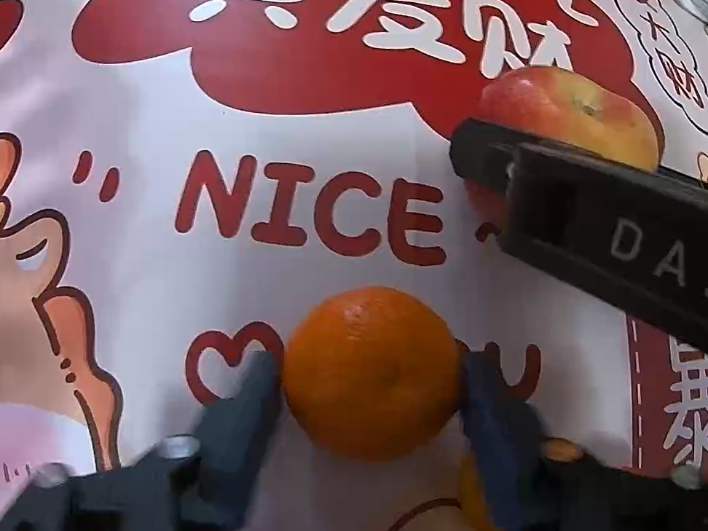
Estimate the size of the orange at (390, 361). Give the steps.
Physical size ≈ 4.4 cm
Endpoints: (297, 420), (447, 325)
Apparent size = √((447 - 297)² + (420 - 325)²) = 178 px
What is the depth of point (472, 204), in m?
0.165
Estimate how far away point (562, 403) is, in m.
0.143
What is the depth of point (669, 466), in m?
0.141
